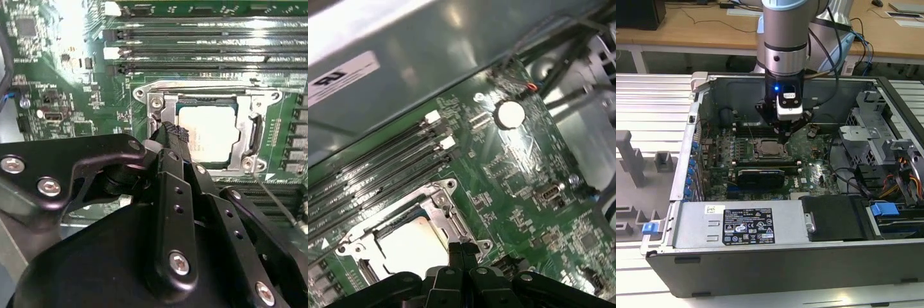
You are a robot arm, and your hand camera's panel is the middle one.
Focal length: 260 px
So is the cpu at (411, 249) further from the camera than 10 inches, would you say? Answer yes or no. No
distance from camera to the point at (559, 39) in inches? It's roughly 8.8 inches from the lens.
So which is further, the cover at (442, 211) or the point at (367, 60)? Probably the cover at (442, 211).
Estimate how far from the lens the point at (414, 118) is. Measure in inches. About 7.4 inches.
Please tell me the depth of the point at (326, 227) as seen from the camera. Measure in inches. It's 7.0 inches away.
